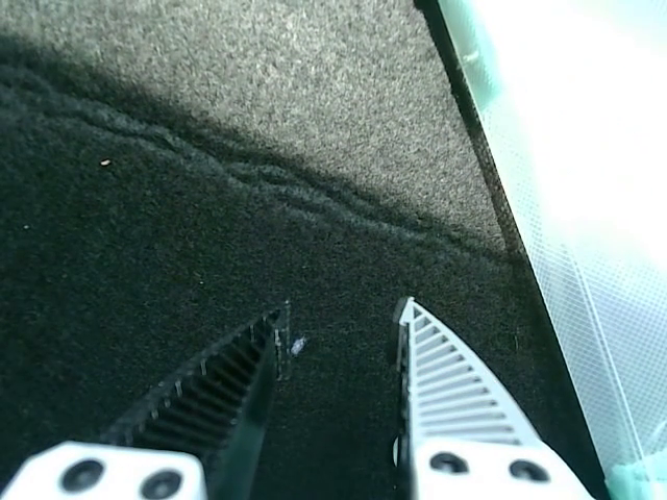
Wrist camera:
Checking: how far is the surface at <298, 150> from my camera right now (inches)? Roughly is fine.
7 in

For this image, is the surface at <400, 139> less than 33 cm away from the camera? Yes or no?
yes

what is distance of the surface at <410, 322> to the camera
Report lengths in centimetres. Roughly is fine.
12 cm

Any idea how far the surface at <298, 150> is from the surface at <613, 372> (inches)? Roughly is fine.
6 in

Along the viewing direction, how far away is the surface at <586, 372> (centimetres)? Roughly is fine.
18 cm

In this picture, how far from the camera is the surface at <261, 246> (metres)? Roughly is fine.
0.18 m

